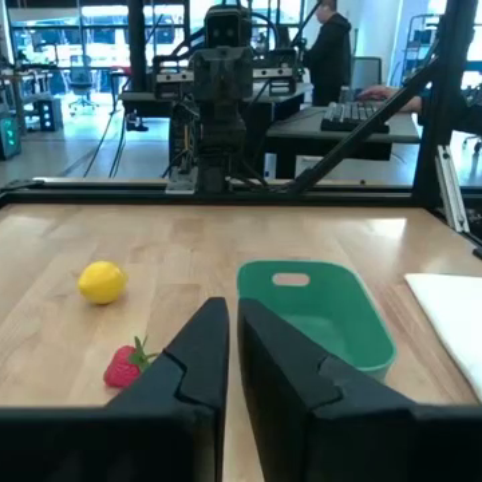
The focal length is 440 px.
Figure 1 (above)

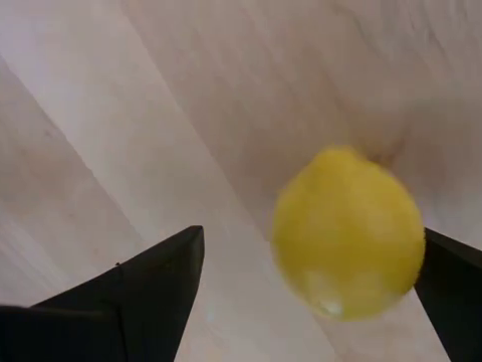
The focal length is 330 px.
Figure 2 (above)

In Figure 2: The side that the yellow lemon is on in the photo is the right.
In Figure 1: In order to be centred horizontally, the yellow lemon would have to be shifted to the right.
